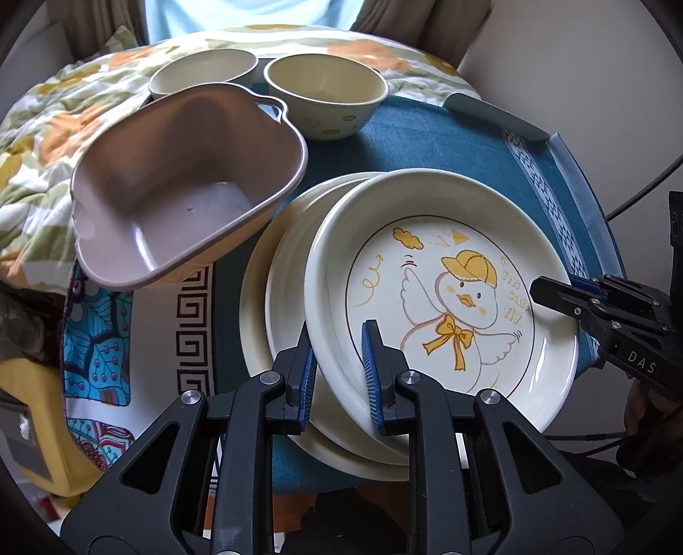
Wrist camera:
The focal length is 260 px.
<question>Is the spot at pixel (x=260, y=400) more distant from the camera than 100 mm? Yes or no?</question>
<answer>no</answer>
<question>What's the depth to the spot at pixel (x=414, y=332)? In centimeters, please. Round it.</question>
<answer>13</answer>
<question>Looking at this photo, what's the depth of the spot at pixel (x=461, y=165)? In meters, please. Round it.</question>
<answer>0.27</answer>
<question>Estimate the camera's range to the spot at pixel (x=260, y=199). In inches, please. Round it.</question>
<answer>7</answer>
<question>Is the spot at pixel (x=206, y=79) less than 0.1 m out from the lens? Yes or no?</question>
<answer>no</answer>
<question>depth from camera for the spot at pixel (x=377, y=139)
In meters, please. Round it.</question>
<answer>0.25</answer>
